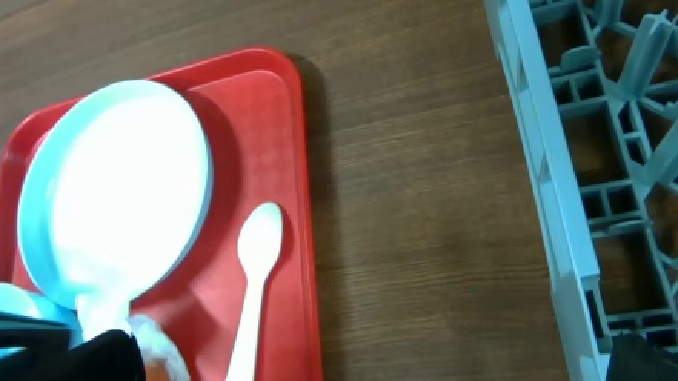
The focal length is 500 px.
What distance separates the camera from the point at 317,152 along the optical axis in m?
0.36

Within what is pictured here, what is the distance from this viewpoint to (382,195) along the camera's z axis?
0.34 meters

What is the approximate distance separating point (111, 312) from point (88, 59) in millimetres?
259

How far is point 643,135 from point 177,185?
322 mm

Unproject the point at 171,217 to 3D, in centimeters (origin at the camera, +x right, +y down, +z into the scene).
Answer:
(-12.7, 2.0, 39.0)

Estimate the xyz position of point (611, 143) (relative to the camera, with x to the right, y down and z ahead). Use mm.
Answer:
(162, -28, 284)

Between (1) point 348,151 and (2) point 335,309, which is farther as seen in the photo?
(1) point 348,151

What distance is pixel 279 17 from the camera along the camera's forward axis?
40.6cm

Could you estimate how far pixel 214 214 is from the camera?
14.89 inches

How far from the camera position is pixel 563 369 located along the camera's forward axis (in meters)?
0.27

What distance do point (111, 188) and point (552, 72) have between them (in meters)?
0.35

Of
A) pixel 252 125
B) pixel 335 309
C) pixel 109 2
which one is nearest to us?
pixel 335 309

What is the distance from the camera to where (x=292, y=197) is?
0.36 m

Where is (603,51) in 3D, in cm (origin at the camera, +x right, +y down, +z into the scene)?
(16.4, -8.6, 29.5)

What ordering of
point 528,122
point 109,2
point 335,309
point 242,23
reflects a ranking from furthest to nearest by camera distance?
point 109,2 → point 242,23 → point 335,309 → point 528,122

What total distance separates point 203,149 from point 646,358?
0.34 m

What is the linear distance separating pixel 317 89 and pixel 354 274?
14.1 centimetres

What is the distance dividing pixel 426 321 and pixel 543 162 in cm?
12.8

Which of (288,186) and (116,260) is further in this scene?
(116,260)

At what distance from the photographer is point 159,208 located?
397 millimetres

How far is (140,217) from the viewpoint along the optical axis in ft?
1.32

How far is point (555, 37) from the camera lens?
12.27 inches

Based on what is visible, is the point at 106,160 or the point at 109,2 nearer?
the point at 106,160
